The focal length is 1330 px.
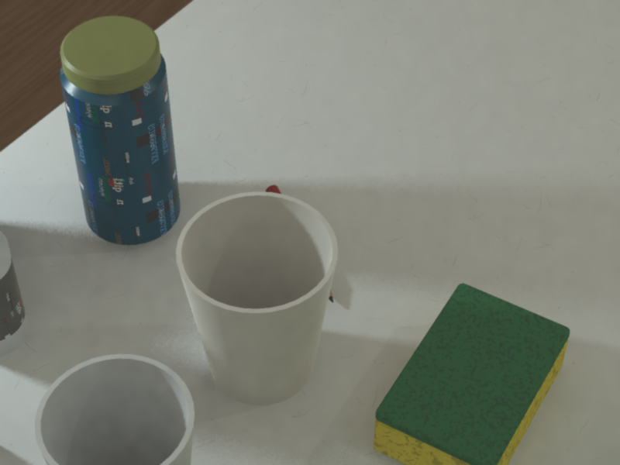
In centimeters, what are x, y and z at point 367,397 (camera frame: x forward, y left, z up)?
(80.9, -3.5, -10.1)

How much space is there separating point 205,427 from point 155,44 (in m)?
0.23

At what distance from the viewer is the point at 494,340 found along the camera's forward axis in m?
0.79

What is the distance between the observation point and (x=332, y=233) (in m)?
0.76

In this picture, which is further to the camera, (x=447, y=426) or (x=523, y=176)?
(x=523, y=176)

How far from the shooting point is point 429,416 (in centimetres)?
75.5

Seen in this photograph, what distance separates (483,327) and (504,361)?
0.089ft

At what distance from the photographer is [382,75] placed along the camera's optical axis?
1008 millimetres

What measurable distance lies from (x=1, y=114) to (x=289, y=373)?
63.73 inches

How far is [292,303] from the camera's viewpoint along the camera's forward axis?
72.2cm

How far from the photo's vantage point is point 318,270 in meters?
0.78

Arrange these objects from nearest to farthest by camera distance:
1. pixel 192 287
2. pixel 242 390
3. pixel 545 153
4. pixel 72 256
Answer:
pixel 192 287 → pixel 242 390 → pixel 72 256 → pixel 545 153

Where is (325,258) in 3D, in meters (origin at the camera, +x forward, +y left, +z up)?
(0.769, -0.009, -0.015)

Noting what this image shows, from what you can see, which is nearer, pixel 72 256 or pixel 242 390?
pixel 242 390

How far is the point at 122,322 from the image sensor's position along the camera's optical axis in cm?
84.9

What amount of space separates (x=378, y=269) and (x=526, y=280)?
97 mm

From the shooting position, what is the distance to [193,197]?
3.026ft
